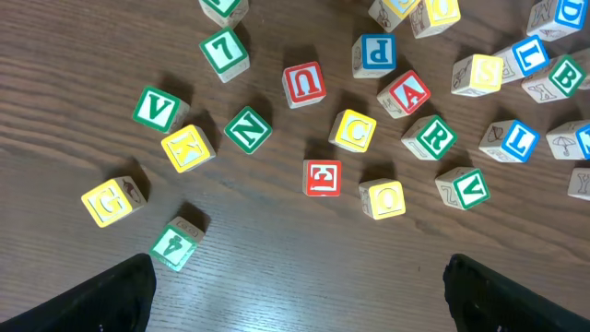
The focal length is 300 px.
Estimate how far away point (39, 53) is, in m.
0.256
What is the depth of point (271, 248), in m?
0.284
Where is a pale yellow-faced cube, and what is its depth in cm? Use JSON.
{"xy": [382, 192], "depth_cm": 26.2}
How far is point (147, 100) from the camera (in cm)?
23.8
